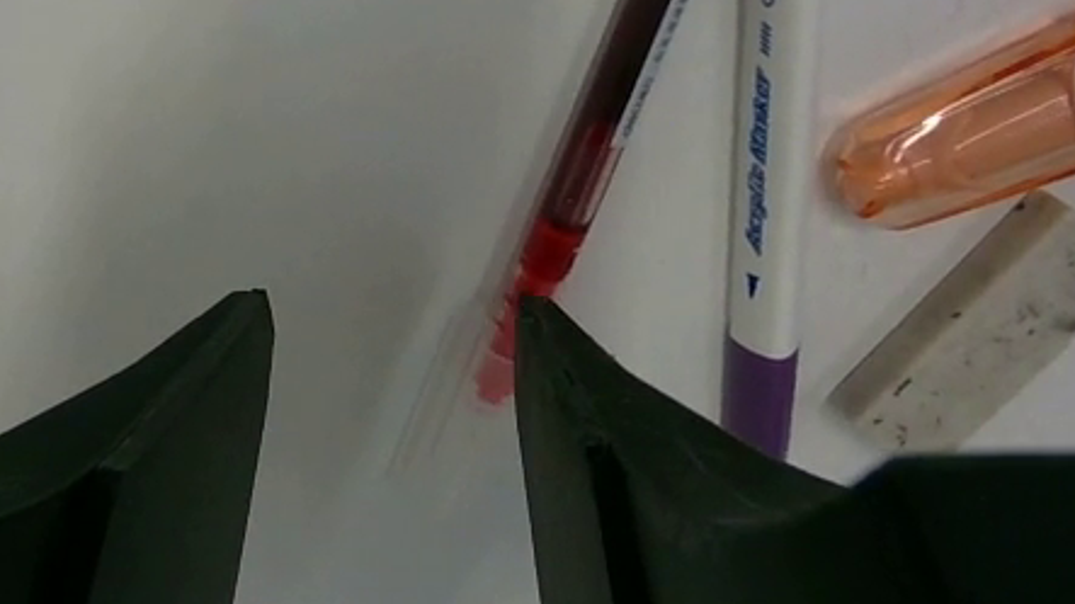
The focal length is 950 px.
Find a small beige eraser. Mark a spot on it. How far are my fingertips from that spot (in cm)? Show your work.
Where the fingertips would meet: at (383, 318), depth ~ 14.9 cm
Small beige eraser: at (988, 348), depth ~ 17.1 cm
Forward = object depth - fingertip depth = 17.1 - 14.9 = 2.2 cm
Right of the fingertips ~ 10.9 cm
Down from the fingertips ~ 0.8 cm
Distance = sqrt(forward**2 + right**2 + down**2) = sqrt(2.2**2 + 10.9**2 + 0.8**2) = 11.1 cm
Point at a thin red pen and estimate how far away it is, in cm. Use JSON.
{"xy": [634, 78], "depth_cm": 15.6}
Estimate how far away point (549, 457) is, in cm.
11.1
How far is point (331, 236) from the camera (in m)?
0.175
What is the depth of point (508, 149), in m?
0.168
